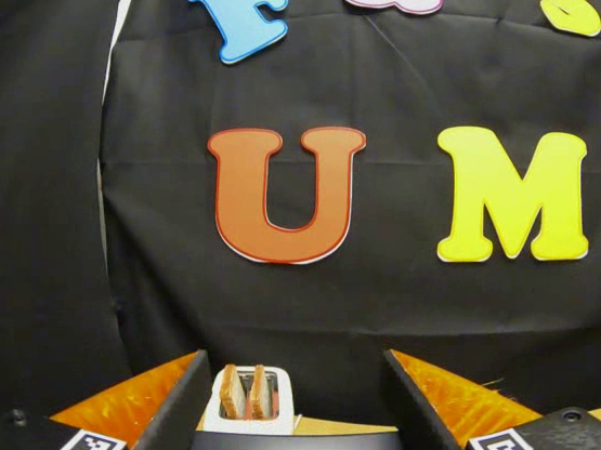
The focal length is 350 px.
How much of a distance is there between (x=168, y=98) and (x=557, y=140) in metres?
0.89

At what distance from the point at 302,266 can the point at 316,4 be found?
693 mm

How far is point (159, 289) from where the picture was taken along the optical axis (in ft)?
2.37

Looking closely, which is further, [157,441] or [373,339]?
[373,339]

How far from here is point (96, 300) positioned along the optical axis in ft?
2.25

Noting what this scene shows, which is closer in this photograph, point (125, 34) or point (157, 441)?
point (157, 441)

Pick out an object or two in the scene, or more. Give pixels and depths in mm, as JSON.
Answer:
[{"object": "white toaster", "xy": [255, 398], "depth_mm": 419}]

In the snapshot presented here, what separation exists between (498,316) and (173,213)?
2.412 ft

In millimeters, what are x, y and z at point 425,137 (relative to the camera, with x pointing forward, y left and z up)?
(646, -252, 199)

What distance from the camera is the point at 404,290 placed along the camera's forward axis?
0.65 m

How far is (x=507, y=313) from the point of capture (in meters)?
0.61

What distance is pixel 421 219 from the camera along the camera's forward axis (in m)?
0.65

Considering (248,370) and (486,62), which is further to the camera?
(486,62)

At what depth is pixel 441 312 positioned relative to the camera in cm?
64.0

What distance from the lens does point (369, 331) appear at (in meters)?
0.66

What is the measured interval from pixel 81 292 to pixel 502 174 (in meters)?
0.96

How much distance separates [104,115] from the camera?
2.320ft

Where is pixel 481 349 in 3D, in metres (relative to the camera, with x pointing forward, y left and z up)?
(0.619, -0.383, -0.305)
